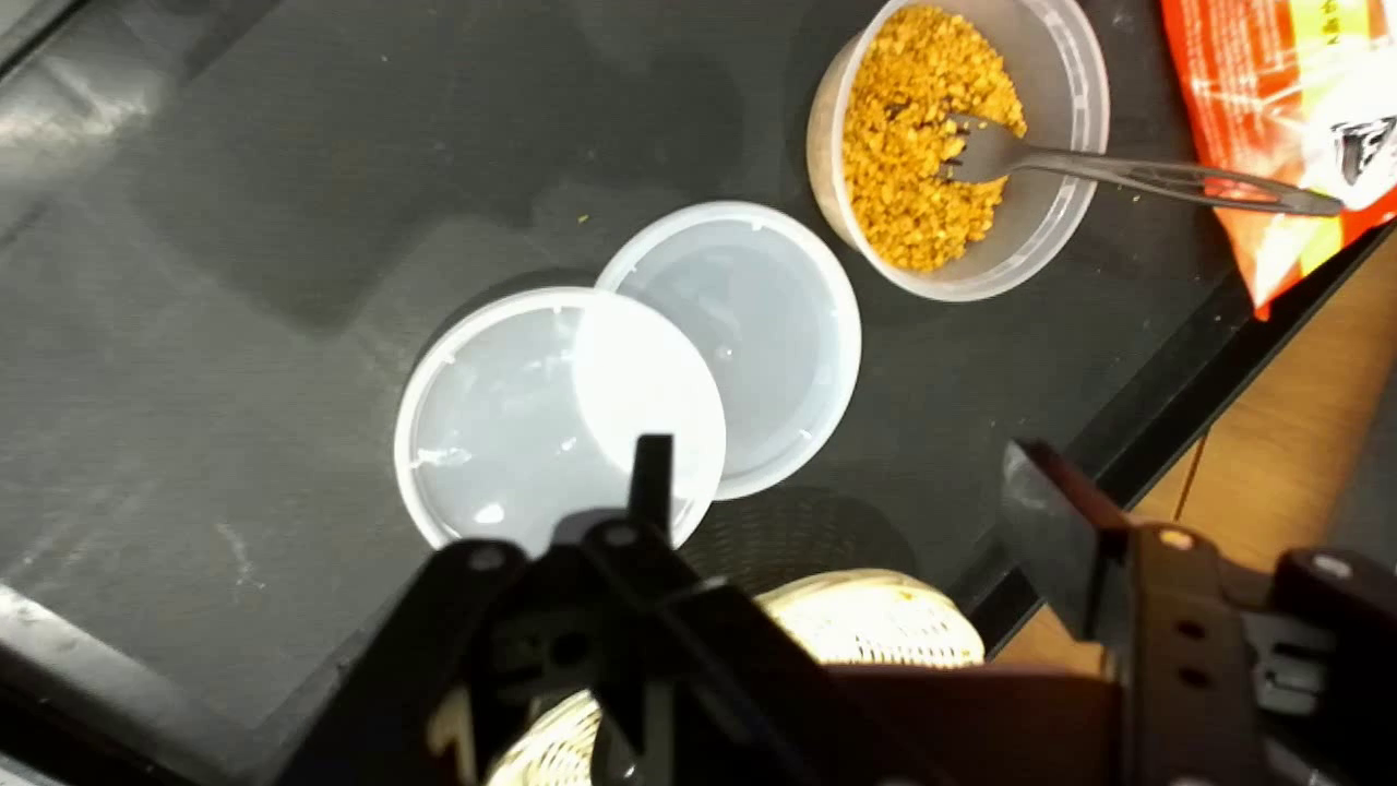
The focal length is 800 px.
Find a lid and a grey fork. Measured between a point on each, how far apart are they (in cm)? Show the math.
Lid: at (564, 372), depth ≈ 29.4 cm
Grey fork: at (996, 154), depth ≈ 31.6 cm
Offset across the image ≈ 18.8 cm
Depth offset = 31.6 - 29.4 = 2.2 cm
Straight-line distance = sqrt(offset across the image^2 + depth offset^2) = sqrt(18.8^2 + 2.2^2) = 18.9 cm
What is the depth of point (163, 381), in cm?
25.9
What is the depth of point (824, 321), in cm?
32.8
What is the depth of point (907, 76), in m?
0.31
